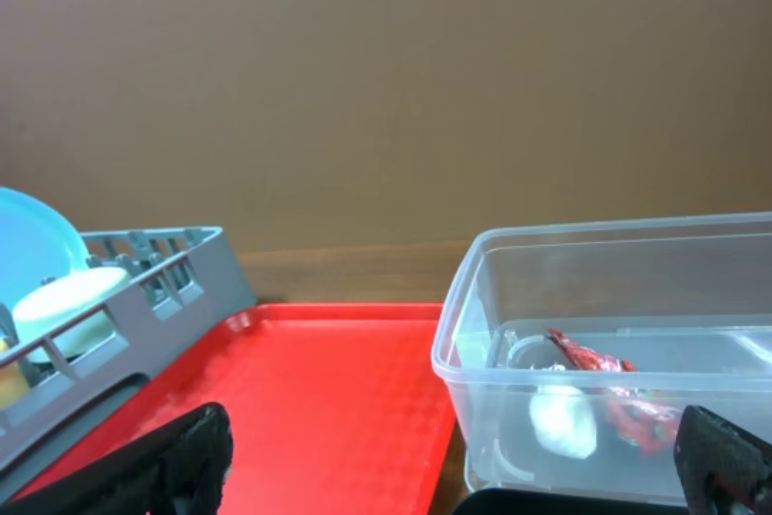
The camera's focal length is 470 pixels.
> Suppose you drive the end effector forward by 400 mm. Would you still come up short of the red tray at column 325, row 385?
no
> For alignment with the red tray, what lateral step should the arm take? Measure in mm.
left 113 mm
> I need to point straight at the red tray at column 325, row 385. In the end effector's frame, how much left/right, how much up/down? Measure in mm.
left 113 mm / down 199 mm
